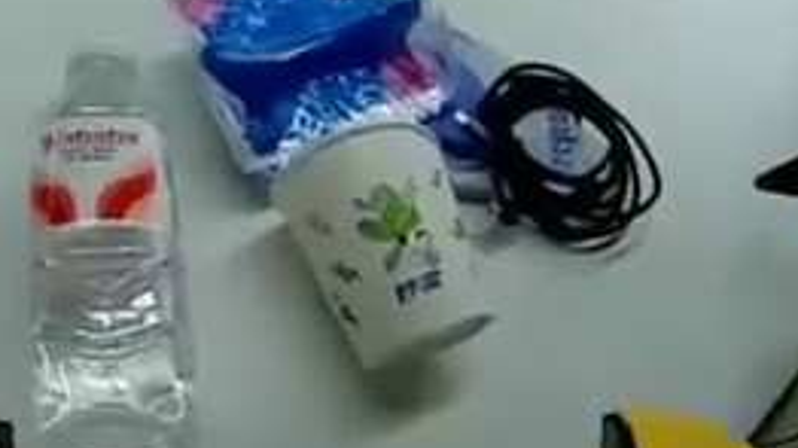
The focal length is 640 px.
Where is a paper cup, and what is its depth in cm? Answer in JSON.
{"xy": [367, 202], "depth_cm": 22.9}
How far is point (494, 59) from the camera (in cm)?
39.1
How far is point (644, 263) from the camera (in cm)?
32.1
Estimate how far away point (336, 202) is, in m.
0.232
